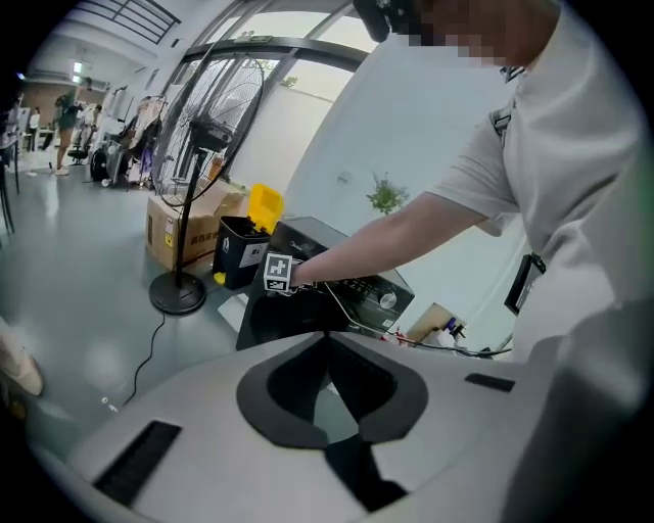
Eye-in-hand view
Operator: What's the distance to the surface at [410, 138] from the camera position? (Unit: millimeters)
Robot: 911 mm or so.
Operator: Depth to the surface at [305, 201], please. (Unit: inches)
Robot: I'd say 46.7 in.
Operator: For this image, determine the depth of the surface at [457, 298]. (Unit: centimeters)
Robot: The surface at [457, 298] sits about 118.4 cm away.
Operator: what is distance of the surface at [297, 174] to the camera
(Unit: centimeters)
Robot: About 114.0 cm.
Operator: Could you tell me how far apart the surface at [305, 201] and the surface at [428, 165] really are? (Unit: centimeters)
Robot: Around 101.2 cm, point to point.
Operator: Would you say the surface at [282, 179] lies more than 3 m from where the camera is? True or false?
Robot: False
